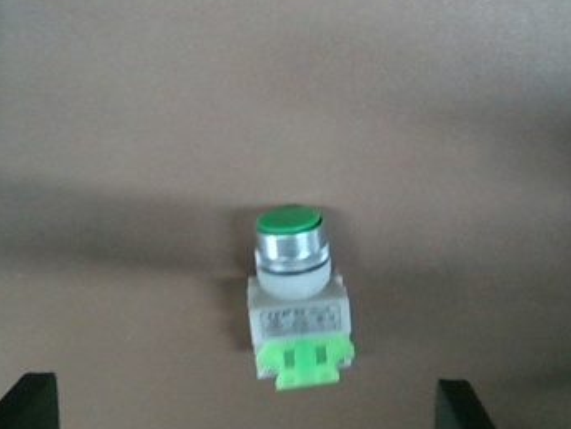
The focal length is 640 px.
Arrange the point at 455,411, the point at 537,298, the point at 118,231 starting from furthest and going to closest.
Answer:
the point at 537,298
the point at 118,231
the point at 455,411

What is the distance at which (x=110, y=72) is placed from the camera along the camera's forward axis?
0.748ft

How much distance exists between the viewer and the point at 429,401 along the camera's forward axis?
0.930ft

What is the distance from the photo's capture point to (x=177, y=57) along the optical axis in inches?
8.96

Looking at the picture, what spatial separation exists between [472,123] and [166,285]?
0.443 ft

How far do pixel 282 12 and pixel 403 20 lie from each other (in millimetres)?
44

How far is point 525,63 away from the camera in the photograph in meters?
0.236

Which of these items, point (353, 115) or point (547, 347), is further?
point (547, 347)

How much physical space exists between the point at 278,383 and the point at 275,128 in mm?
94

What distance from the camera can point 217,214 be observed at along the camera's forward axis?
0.817 feet

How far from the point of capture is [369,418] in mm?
284

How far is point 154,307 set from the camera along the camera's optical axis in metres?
0.261

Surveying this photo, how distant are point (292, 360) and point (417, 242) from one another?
0.069 metres

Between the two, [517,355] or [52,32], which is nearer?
[52,32]

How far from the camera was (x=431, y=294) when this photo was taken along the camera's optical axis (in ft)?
0.872

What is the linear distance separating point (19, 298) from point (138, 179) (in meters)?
0.069

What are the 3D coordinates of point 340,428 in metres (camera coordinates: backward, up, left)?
(-0.285, -0.093, -0.024)

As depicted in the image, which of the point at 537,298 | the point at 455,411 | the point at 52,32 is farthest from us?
the point at 537,298

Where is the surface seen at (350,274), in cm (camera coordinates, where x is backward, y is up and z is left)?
(-26.1, -2.4, -2.6)

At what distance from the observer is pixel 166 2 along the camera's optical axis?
0.221 m

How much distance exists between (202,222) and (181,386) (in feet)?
0.242

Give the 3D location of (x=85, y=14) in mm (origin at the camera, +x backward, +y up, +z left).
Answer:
(-221, 70, 70)

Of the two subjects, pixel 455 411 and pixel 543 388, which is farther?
pixel 543 388
